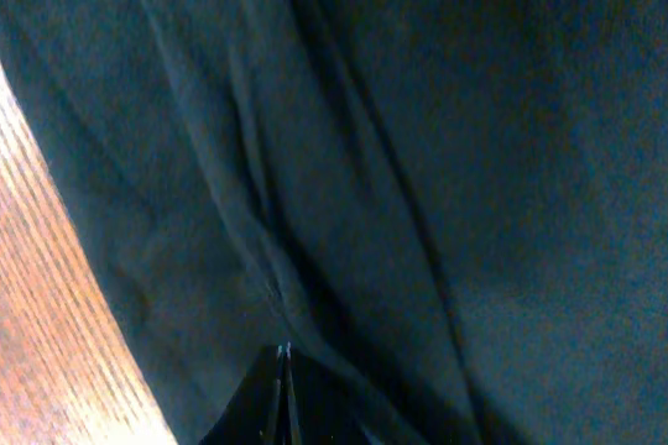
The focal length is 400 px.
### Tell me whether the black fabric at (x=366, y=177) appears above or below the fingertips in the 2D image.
above

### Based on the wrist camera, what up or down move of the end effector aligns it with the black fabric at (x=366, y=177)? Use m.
up: 0.038

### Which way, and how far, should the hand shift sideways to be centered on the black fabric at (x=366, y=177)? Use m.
right: 0.022

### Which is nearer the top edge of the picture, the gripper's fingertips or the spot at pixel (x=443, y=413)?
the gripper's fingertips

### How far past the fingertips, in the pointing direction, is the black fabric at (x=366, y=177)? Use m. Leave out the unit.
0.027

